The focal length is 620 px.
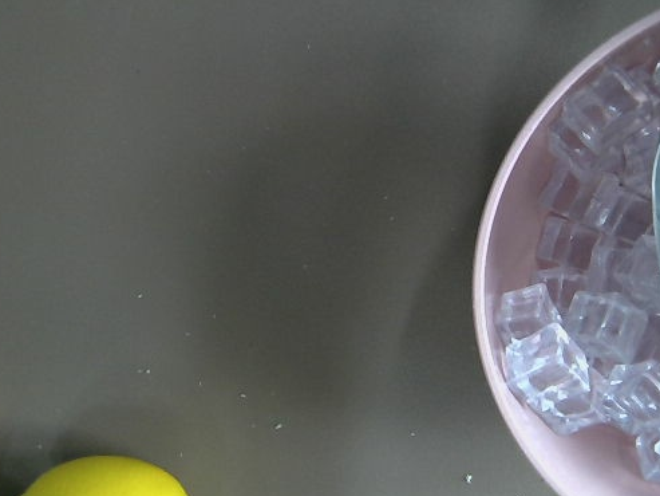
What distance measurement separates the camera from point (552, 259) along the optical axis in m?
0.285

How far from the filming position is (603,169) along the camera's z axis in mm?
253

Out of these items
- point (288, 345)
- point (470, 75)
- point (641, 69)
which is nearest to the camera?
point (641, 69)

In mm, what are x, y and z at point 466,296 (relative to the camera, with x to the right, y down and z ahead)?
(68, 24, 312)

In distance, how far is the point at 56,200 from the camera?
32.5 cm

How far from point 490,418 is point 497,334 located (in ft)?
0.265

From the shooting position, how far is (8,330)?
1.098 feet

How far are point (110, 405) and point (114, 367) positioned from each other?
21mm

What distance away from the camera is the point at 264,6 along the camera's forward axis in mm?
306

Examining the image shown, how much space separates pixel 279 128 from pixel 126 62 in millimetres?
86

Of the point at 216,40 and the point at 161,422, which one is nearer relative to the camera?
the point at 216,40

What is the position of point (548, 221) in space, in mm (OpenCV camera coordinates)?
(101, -12, 287)

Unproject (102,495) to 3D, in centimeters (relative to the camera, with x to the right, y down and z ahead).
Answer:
(-10.4, 11.2, 28.6)

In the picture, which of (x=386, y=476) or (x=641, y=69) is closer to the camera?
(x=641, y=69)

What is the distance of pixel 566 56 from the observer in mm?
297

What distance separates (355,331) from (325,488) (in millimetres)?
84

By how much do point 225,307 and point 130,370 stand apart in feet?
0.204

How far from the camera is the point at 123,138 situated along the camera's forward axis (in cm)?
31.9

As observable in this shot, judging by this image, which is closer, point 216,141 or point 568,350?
point 568,350

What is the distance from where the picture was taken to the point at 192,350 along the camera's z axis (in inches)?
12.86

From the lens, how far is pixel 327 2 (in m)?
0.303

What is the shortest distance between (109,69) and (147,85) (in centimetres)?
2.2

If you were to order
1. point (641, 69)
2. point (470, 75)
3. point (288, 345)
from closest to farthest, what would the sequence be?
point (641, 69) → point (470, 75) → point (288, 345)
